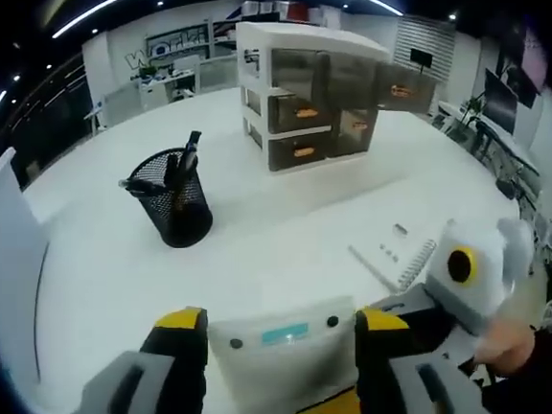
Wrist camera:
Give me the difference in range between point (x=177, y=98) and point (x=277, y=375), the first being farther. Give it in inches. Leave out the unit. 92.5
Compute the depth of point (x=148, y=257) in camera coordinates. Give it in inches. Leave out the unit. 8.9
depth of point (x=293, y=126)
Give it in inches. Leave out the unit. 11.1
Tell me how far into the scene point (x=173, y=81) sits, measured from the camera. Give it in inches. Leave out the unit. 86.9
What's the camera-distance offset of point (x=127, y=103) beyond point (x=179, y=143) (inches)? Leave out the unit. 38.6
